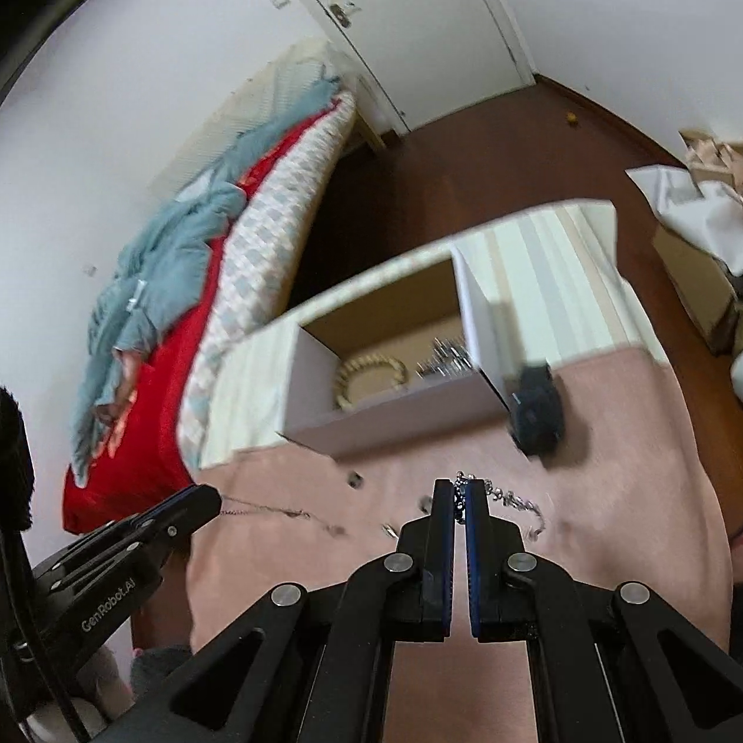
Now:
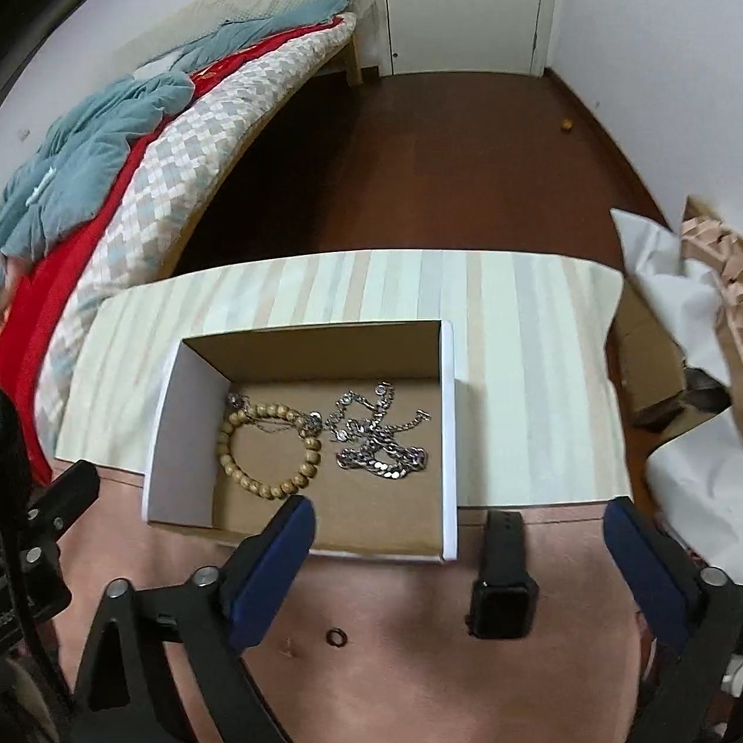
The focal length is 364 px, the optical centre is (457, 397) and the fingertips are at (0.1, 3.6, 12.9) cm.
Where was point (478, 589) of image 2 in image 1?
[514, 405]
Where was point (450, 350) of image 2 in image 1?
[464, 271]
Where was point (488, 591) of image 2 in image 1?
[522, 405]
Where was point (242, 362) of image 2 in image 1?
[343, 332]
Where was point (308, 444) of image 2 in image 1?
[397, 369]
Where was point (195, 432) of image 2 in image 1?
[316, 382]
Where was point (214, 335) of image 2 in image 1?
[319, 314]
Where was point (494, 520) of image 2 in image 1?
[528, 371]
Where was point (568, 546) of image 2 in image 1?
[598, 383]
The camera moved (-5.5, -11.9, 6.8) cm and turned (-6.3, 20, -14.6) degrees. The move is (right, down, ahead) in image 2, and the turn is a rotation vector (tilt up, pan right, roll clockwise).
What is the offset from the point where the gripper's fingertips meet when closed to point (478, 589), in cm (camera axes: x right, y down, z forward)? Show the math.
Match in image 1: (514, 405)
Lens distortion: too large to triangulate
Estimated depth ~ 16.1 cm
Right of the camera ~ 1.0 cm
Down from the camera ~ 9.4 cm
Offset = (right, down, depth) - fingertips = (1.0, 9.4, 16.1) - (0.1, 3.6, 12.9) = (0.9, 5.8, 3.2) cm
Between the fingers? no
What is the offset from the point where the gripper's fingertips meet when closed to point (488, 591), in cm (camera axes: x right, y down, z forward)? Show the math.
Match in image 1: (522, 405)
Lens distortion: too large to triangulate
Estimated depth ~ 15.8 cm
Right of the camera ~ 1.5 cm
Down from the camera ~ 9.4 cm
Offset = (right, down, depth) - fingertips = (1.5, 9.4, 15.8) - (0.1, 3.6, 12.9) = (1.4, 5.8, 2.9) cm
Between the fingers? no
